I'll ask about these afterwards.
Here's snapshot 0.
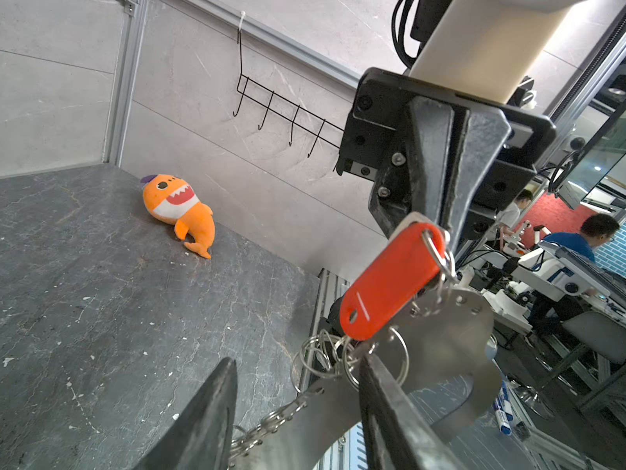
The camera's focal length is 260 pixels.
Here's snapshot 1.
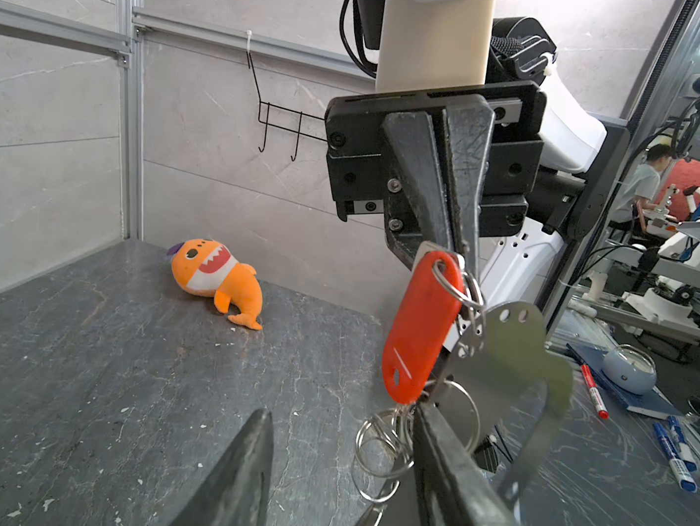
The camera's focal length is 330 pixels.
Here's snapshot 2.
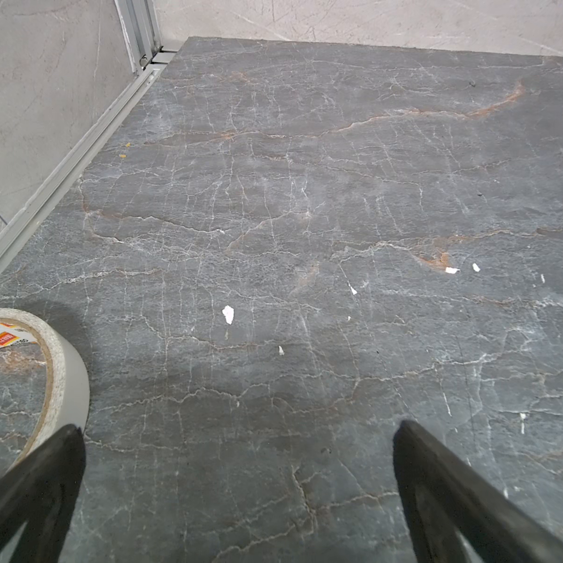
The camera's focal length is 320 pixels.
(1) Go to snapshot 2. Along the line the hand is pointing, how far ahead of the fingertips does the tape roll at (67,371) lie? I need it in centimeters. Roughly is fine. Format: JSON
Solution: {"answer_cm": 4}
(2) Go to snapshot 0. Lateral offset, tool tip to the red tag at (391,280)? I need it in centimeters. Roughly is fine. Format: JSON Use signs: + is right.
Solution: {"right_cm": 3}
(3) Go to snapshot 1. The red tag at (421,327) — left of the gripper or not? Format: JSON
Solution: {"answer": false}
